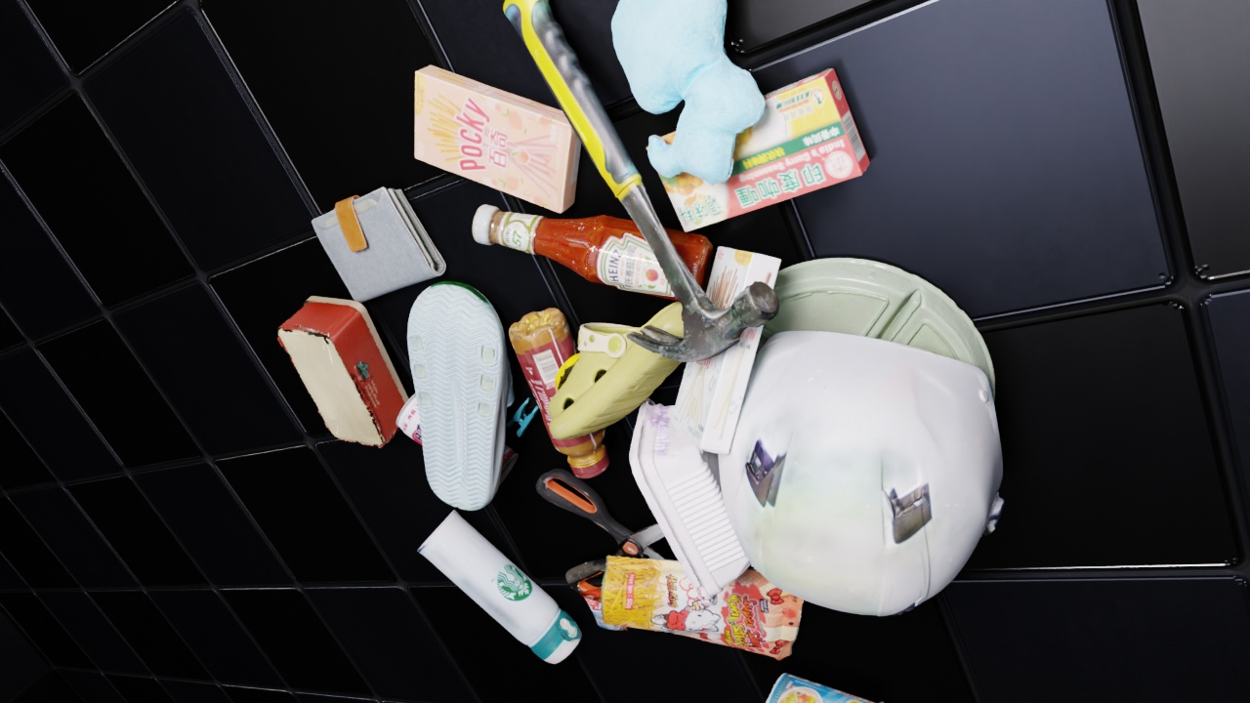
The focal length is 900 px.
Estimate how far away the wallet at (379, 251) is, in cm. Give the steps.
Opposite edges: (350, 198), (404, 288)
True size parallel to the image plane ≈ 10.7 cm
Size in pixels = √((404 - 350)² + (288 - 198)²) = 105 px
Distance = focal length × true size / size in pixels = 900 × 10.7 / 105 = 91.7 cm
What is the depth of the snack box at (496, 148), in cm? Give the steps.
Opposite edges: (413, 109), (578, 167)
True size parallel to the image plane ≈ 15.3 cm
Size in pixels = √((578 - 413)² + (167 - 109)²) = 175 px
Distance = focal length × true size / size in pixels = 900 × 15.3 / 175 = 78.7 cm
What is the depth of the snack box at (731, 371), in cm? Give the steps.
Opposite edges: (753, 252), (699, 448)
True size parallel to the image plane ≈ 16.2 cm
Size in pixels = √((753 - 699)² + (448 - 252)²) = 203 px
Distance = focal length × true size / size in pixels = 900 × 16.2 / 203 = 71.8 cm
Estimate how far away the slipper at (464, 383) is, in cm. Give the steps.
Opposite edges: (447, 282), (480, 509)
True size parallel to the image plane ≈ 24.0 cm
Size in pixels = √((480 - 447)² + (509 - 282)²) = 229 px
Distance = focal length × true size / size in pixels = 900 × 24.0 / 229 = 94.3 cm
